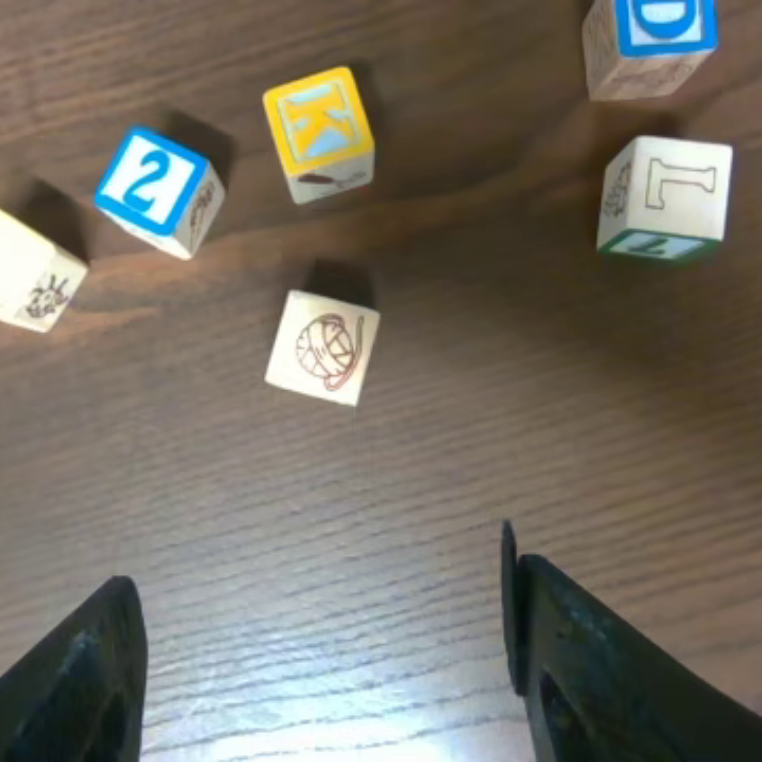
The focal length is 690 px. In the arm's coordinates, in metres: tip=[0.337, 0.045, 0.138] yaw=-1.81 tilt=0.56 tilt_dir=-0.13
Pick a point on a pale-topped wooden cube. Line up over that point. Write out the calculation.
Pale-topped wooden cube: pixel (11, 271)
Spot straight below the gripper: (339, 530)
Offset right in the picture ≈ -0.106 m
Offset up in the picture ≈ 0.085 m
Picture right, in the arm's axes = (cos(yaw), sin(yaw)) = (cos(-1.81), sin(-1.81)) = (-0.237, -0.972)
Picture up, in the arm's axes = (-sin(yaw), cos(yaw)) = (0.972, -0.237)
Move = offset right * picture right + offset up * picture up = -0.106 * (-0.237, -0.972) + 0.085 * (0.972, -0.237) = (0.108, 0.083) m
New position = tip + move = (0.337, 0.045) + (0.108, 0.083) = (0.445, 0.128) m
Distance to move = sqrt(0.108^2 + 0.083^2) = 0.136 m
Already lined up (within 0.02 m)? 0.136 >= 0.02, so no
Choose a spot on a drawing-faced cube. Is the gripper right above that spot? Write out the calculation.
Drawing-faced cube: pixel (665, 187)
Spot straight below the gripper: (339, 530)
Offset right in the picture ≈ 0.104 m
Offset up in the picture ≈ 0.110 m
Picture right, in the arm's axes = (cos(yaw), sin(yaw)) = (cos(-1.81), sin(-1.81)) = (-0.237, -0.972)
Picture up, in the arm's axes = (-sin(yaw), cos(yaw)) = (0.972, -0.237)
Move = offset right * picture right + offset up * picture up = 0.104 * (-0.237, -0.972) + 0.110 * (0.972, -0.237) = (0.082, -0.127) m
New position = tip + move = (0.337, 0.045) + (0.082, -0.127) = (0.419, -0.082) m
Distance to move = sqrt(0.082^2 + (-0.127)^2) = 0.151 m
Lined up (within 0.02 m)? 0.151 >= 0.02, so no
